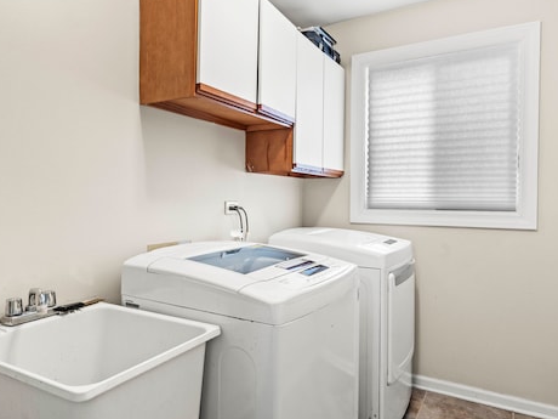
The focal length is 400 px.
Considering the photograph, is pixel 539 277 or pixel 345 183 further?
pixel 345 183

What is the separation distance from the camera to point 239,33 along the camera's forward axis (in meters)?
1.71

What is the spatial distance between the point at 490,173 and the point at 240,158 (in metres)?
1.54

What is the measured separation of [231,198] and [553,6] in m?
2.13

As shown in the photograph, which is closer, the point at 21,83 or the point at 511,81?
the point at 21,83

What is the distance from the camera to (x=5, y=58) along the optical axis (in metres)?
1.21

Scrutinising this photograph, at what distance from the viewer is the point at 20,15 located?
1.24m

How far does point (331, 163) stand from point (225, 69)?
125 cm

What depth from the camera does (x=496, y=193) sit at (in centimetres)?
247

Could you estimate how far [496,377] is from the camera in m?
2.46

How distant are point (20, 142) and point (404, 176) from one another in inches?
88.6

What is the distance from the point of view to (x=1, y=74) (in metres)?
1.20

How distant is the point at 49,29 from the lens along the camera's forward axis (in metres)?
1.33

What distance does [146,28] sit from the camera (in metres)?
1.63

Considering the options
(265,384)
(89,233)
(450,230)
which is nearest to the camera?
(265,384)

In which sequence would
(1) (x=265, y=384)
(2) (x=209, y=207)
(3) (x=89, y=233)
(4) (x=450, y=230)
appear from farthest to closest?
(4) (x=450, y=230) > (2) (x=209, y=207) > (3) (x=89, y=233) > (1) (x=265, y=384)

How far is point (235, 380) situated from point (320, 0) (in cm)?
234

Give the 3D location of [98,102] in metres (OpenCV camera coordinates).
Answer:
(-0.69, -0.41, 1.51)

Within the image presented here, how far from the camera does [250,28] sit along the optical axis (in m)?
1.78

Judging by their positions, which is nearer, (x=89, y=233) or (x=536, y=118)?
(x=89, y=233)

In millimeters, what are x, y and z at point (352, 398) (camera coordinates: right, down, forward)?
(297, 766, 1639)

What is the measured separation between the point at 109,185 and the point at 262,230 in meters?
1.16

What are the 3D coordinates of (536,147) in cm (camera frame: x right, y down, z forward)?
(148, -36, 232)
